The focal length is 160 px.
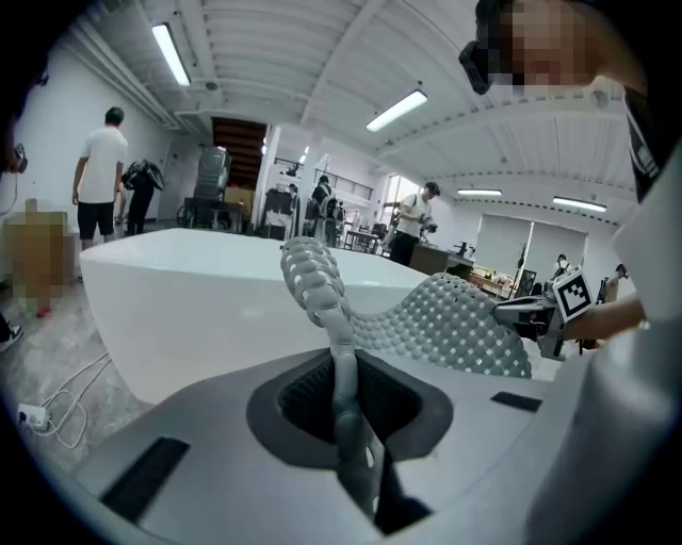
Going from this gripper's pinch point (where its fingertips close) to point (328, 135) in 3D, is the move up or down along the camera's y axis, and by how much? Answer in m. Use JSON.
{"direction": "up", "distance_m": 2.742}

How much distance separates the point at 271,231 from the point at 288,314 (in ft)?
8.077

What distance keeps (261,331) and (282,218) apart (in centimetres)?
251.3

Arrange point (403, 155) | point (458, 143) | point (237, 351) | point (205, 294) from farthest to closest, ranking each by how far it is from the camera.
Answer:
point (403, 155)
point (458, 143)
point (237, 351)
point (205, 294)

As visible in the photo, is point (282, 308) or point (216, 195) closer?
point (282, 308)

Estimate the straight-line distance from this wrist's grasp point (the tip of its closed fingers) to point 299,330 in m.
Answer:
0.362

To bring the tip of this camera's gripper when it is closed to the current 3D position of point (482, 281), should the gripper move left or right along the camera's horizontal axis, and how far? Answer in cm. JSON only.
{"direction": "right", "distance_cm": 363.9}

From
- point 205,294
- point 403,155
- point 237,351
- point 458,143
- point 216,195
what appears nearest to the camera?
point 205,294

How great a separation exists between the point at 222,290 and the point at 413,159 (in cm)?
431.9

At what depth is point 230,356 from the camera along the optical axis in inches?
14.68

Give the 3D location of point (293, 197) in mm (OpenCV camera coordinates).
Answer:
(-1001, -1524, 3080)

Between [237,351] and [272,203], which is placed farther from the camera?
[272,203]

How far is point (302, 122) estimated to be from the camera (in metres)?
2.346

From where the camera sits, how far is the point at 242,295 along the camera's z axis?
33.9 cm

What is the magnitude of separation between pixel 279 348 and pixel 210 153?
3.761 meters

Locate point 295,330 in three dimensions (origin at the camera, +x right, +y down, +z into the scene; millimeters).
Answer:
(-129, 165, 424)

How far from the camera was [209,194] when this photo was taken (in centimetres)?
236.5

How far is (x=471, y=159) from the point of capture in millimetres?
2275

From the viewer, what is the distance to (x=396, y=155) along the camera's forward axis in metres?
3.212

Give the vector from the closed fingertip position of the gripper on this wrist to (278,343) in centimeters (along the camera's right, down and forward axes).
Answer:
(-18.8, 15.1, 30.7)

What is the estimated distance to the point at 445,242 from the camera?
491.2cm

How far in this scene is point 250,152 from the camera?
9.486ft

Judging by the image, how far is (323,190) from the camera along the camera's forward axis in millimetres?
2453

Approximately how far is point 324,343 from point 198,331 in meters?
0.358

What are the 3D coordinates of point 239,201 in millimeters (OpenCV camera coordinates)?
(-1876, -1272, 2519)

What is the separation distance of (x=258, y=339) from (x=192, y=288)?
0.687 feet

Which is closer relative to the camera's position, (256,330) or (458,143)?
(256,330)
